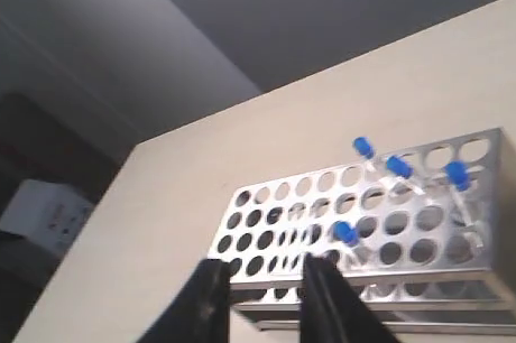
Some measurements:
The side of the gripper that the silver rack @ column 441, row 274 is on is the right.
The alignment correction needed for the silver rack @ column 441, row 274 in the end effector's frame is 4.2 in right and 4.5 in down.
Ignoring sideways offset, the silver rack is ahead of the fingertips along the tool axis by 7.3 in.
